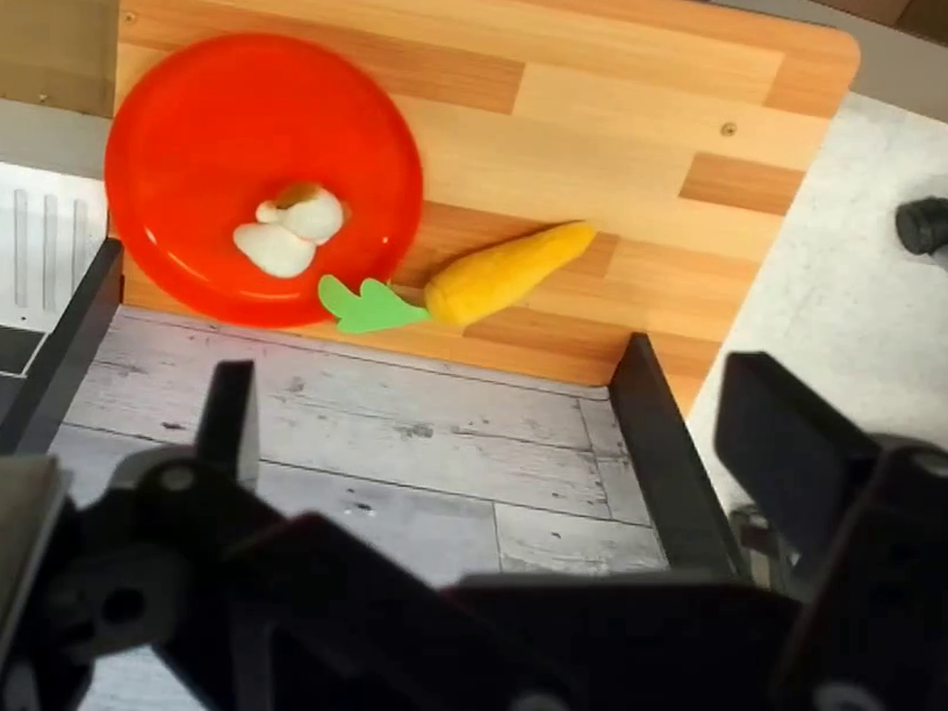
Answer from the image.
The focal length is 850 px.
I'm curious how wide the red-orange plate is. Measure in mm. 189 millimeters
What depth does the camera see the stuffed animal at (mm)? 488 millimeters
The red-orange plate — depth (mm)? 487 millimeters
